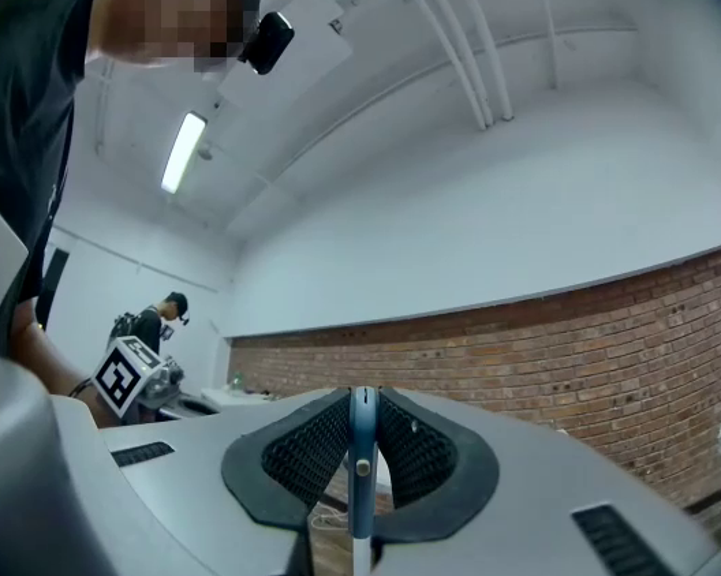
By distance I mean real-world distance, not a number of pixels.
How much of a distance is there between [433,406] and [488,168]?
1.552 metres

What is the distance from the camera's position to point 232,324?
268.4cm

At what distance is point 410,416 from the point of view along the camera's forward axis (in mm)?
80

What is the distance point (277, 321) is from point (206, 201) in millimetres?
2212

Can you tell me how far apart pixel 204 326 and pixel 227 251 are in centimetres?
133.2

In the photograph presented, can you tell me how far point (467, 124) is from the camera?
1299 millimetres

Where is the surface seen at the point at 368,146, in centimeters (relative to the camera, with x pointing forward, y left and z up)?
(179.0, -7.5, 139.0)

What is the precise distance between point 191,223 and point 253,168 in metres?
1.728

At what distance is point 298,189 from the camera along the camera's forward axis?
233.6 centimetres

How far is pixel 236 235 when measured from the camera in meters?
3.253

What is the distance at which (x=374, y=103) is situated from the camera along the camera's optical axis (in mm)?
1385

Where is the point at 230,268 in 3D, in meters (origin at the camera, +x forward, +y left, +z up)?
(3.185, 2.244, 0.343)

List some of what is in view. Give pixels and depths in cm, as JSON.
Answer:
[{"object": "utility knife", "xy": [362, 455], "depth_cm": 9.4}]

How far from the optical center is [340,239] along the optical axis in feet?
5.739

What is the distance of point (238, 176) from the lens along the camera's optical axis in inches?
83.94

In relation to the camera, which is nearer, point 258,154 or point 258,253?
point 258,154

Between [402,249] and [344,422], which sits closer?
[344,422]
